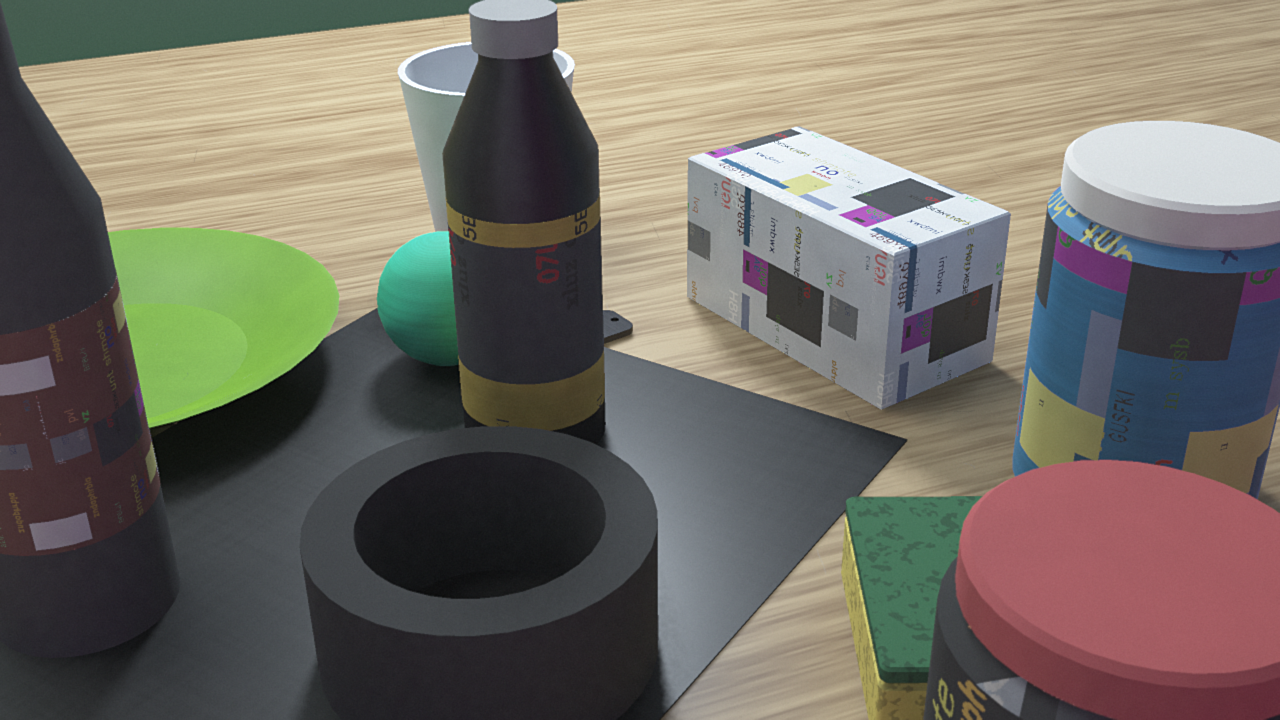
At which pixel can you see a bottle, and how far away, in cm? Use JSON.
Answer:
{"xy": [525, 232], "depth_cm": 50.1}

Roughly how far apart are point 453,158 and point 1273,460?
1.075 ft

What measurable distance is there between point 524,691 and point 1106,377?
0.215 metres

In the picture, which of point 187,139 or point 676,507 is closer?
point 676,507

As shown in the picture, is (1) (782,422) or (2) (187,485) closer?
(2) (187,485)

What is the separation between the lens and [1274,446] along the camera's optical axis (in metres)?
0.556

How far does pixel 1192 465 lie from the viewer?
1.558 feet

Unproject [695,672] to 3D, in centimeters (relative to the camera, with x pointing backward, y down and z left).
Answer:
(-44.6, 9.7, -1.7)

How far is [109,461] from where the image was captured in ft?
1.426

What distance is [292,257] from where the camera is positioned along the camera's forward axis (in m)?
0.661

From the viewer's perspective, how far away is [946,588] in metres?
0.342

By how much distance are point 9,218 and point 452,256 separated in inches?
6.66

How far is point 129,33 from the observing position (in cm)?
374.7

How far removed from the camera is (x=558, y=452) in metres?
0.468

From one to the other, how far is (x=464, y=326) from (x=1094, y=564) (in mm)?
275

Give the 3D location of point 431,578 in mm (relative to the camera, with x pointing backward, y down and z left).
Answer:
(-485, 73, 70)

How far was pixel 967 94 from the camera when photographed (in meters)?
0.920

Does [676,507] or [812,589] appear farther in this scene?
[676,507]
